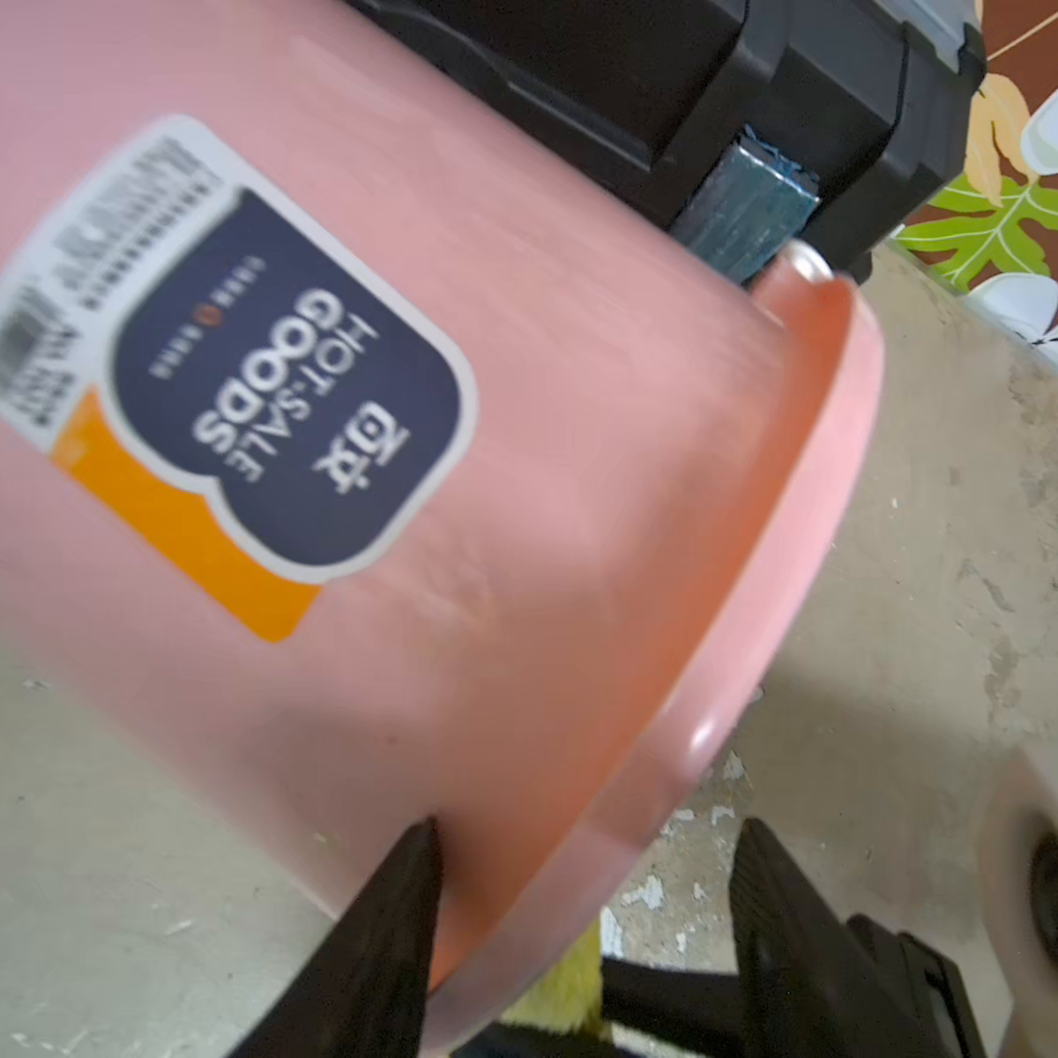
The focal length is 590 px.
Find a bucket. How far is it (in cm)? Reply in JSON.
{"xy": [577, 547], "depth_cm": 8.9}
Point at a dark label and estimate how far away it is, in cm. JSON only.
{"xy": [292, 403], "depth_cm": 8.9}
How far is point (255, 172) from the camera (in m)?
0.095
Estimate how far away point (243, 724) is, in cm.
9.5
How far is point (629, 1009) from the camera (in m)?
0.118
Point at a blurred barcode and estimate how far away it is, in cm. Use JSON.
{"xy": [19, 356], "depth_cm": 8.9}
